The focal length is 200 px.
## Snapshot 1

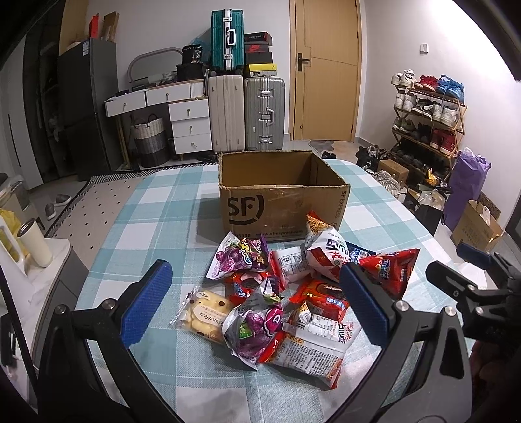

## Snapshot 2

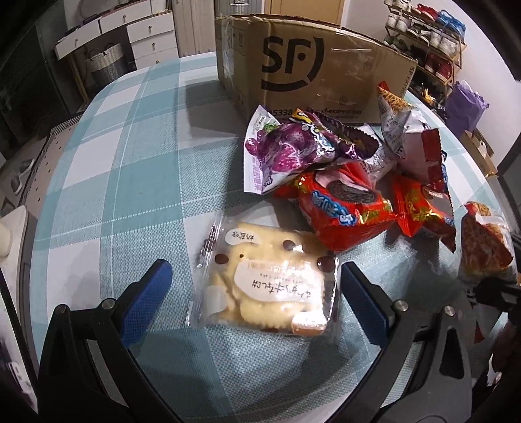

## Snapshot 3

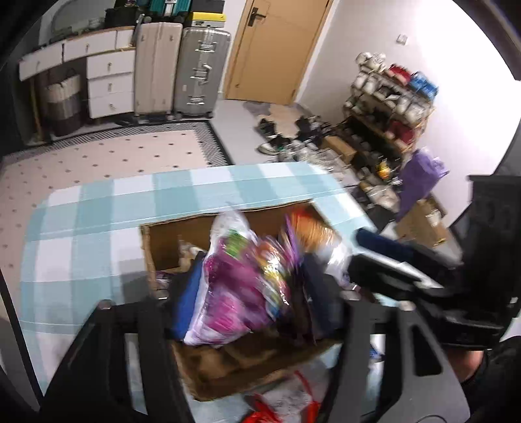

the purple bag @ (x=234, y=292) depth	10.6 centimetres
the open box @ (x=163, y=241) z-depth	18.5 centimetres
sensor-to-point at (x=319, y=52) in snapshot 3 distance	176.6 centimetres
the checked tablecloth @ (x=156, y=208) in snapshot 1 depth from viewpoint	42.9 centimetres
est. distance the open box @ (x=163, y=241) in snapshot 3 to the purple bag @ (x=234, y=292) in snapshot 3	11.4 centimetres
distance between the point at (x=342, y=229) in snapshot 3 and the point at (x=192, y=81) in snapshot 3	142.9 centimetres
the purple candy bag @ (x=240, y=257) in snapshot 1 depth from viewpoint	25.8 centimetres
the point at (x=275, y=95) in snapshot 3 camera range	211.6 centimetres
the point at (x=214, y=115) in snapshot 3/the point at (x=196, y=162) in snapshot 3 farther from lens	the point at (x=214, y=115) in snapshot 3
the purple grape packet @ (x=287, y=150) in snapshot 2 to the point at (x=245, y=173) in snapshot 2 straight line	3.0 centimetres
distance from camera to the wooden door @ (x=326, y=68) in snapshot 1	185.6 centimetres
